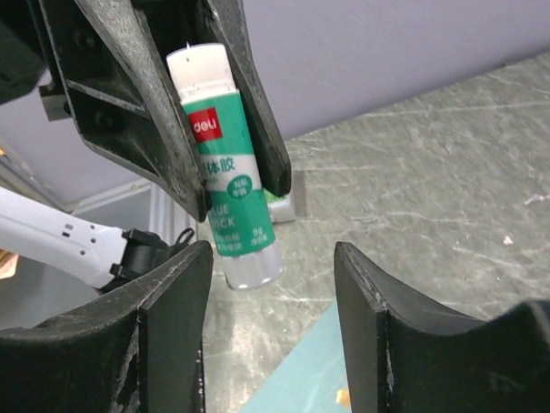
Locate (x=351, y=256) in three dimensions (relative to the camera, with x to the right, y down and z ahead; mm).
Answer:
(24, 15, 121)

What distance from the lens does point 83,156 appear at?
2.427 feet

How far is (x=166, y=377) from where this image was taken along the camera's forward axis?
0.299 ft

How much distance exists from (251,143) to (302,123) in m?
0.641

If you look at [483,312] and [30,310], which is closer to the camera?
[483,312]

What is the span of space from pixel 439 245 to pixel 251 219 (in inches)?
18.58

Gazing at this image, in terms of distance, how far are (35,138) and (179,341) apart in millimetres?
725

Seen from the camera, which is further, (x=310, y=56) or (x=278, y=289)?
(x=310, y=56)

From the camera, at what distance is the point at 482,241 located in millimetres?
515

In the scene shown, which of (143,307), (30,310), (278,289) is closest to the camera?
(143,307)

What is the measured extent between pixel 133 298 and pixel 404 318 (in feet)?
0.194

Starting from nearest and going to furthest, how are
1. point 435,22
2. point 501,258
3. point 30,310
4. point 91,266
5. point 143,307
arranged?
point 143,307 < point 91,266 < point 501,258 < point 435,22 < point 30,310

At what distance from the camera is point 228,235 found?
12.3 centimetres

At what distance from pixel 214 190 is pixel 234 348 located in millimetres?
462

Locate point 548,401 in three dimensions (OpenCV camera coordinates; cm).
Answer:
(2.2, 1.6, 3.1)

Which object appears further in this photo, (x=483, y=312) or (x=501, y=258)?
(x=501, y=258)

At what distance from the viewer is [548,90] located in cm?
62.7

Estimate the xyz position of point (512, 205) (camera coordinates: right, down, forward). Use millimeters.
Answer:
(329, -2, 532)

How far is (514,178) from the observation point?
1.815ft

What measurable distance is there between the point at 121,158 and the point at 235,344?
0.441m

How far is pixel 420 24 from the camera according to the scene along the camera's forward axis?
0.634 metres

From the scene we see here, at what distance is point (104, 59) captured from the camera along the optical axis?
146 millimetres

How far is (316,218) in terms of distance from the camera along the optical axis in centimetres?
61.8
